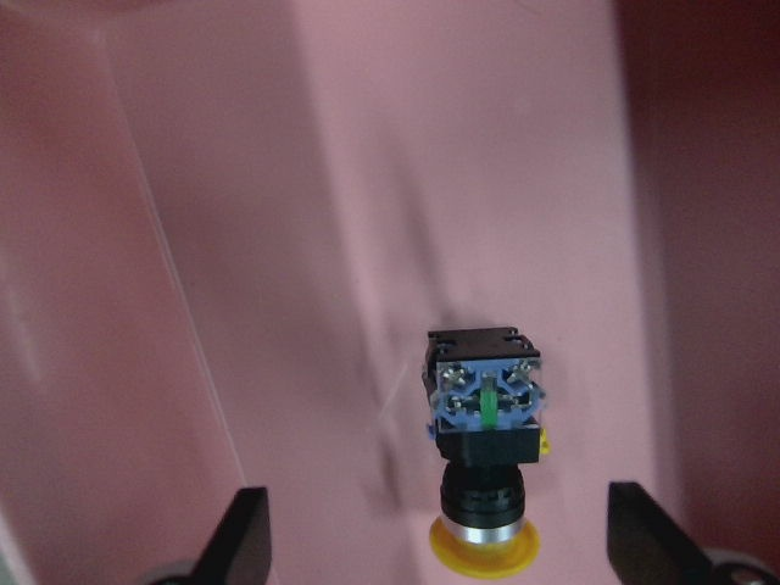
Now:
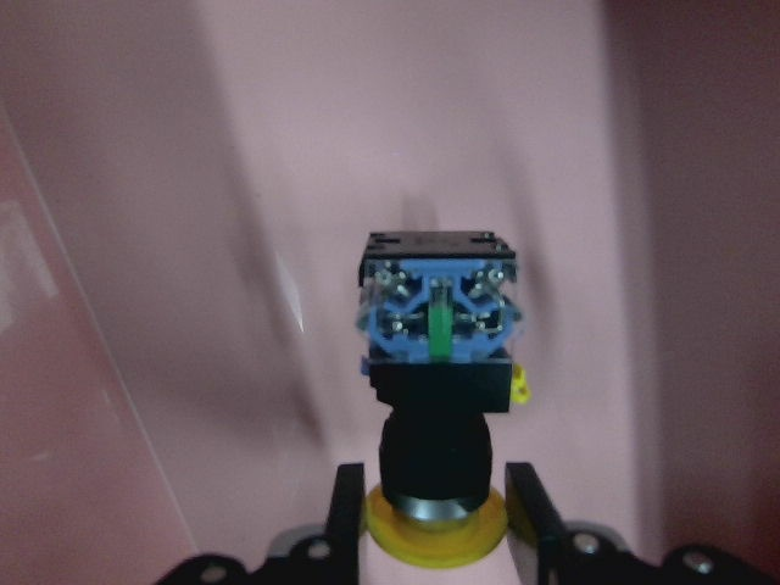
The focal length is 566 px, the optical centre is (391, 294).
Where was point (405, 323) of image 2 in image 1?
[463, 403]
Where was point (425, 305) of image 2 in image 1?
[478, 390]
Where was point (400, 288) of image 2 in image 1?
[460, 379]
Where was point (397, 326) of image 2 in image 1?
[458, 404]
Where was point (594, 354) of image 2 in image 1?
[594, 417]
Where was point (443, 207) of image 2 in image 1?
[482, 308]
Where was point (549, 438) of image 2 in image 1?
[560, 483]
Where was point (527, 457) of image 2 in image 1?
[543, 499]
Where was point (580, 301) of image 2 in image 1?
[584, 377]
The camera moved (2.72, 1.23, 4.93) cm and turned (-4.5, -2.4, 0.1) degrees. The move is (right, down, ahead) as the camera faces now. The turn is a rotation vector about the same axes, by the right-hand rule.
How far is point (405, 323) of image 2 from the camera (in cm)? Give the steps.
In image 1: (463, 403)
Lens distortion: small
Corrected for the turn = (463, 403) rotated by (4.5, 2.4, -0.1) degrees = (486, 358)
Shift in x = 486 − 405 = 81 px
Pixels from centre = 486 − 391 = 95 px
Depth = (focal length × move right − pixels from centre × move ahead) ÷ shift = (566 × 2.72 − 95 × 4.93) ÷ 81 = (1539.52 − 468.35) ÷ 81 = 1071.17 ÷ 81 = 13.2 cm
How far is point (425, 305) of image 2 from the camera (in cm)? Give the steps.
In image 1: (478, 390)
Lens distortion: small
Corrected for the turn = (478, 390) rotated by (4.5, 2.4, -0.1) degrees = (502, 345)
Shift in x = 502 − 425 = 77 px
Pixels from centre = 502 − 391 = 111 px
Depth = (focal length × move right − pixels from centre × move ahead) ÷ shift = (566 × 2.72 − 111 × 4.93) ÷ 77 = (1539.52 − 547.23) ÷ 77 = 992.29 ÷ 77 = 12.9 cm
